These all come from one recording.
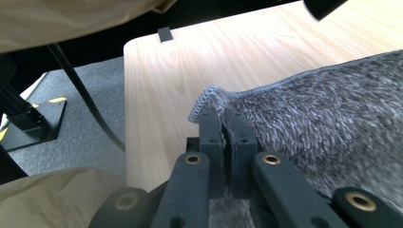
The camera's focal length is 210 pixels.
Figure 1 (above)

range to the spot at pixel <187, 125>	217 mm.
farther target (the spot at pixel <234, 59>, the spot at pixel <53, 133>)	The spot at pixel <53, 133>.
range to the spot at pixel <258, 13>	371 mm.
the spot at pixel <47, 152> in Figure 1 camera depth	1108 mm.
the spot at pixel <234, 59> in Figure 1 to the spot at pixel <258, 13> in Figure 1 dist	149 mm.
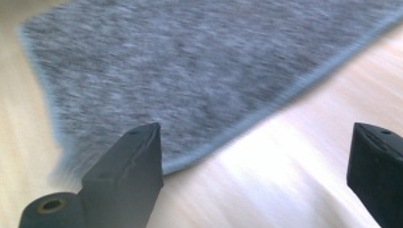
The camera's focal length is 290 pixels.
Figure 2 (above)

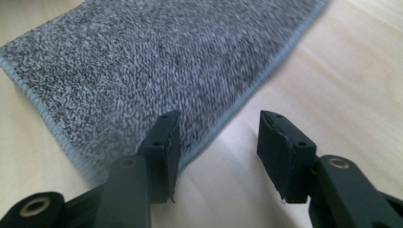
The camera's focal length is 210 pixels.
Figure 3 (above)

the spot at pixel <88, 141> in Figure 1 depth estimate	1124 mm.
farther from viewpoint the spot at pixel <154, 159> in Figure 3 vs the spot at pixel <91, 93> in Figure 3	The spot at pixel <91, 93> in Figure 3.
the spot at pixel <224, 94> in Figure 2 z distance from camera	161 mm.
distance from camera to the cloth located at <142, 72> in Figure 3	123 mm.
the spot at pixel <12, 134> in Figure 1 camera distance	1212 mm.
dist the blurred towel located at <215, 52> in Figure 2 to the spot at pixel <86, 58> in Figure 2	86 mm.
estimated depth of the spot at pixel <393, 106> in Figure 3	117 mm.
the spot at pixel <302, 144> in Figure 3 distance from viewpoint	68 mm.
